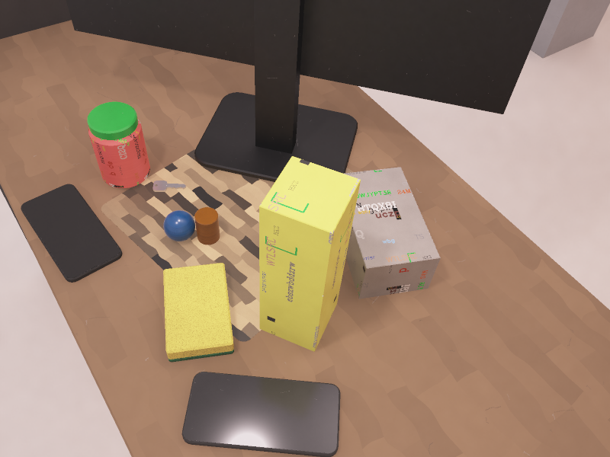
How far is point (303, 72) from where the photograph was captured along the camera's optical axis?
762 millimetres

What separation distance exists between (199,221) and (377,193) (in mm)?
225

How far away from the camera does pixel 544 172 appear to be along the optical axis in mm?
1793

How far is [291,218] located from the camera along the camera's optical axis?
19.47 inches

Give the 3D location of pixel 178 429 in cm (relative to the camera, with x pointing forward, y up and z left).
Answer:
(59.2, -20.7, 13.0)

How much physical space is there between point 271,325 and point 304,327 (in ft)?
0.155

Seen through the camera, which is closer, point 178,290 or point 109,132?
point 178,290

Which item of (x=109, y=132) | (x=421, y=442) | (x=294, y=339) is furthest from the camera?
(x=109, y=132)

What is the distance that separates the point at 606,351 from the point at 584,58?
6.113 ft

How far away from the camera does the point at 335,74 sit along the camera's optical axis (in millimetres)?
752

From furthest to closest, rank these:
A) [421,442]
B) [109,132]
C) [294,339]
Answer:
[109,132] > [294,339] > [421,442]

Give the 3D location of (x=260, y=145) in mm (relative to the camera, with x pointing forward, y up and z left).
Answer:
(845, 121, 65)

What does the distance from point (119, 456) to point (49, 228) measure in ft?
2.151

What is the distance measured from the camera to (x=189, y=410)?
597 mm

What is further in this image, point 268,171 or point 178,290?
point 268,171

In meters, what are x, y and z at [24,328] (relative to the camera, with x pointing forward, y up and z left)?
(1.356, -0.236, 0.660)

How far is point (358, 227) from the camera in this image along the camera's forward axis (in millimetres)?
689

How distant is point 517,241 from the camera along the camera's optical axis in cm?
77.7

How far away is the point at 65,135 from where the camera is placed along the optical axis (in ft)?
2.804

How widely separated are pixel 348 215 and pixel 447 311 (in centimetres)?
23.9

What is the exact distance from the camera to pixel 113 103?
29.37 inches

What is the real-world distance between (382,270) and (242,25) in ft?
1.164
